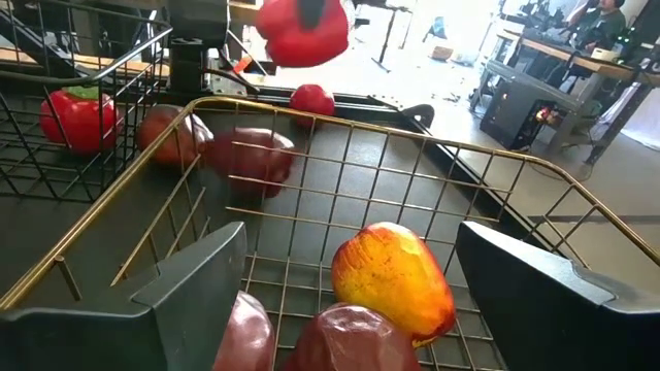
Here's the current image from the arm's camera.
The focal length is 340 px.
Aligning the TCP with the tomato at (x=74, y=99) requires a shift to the left.
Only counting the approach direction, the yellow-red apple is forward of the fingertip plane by three inches.
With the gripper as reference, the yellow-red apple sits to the right.
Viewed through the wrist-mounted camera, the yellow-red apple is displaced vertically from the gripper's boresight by three inches down.
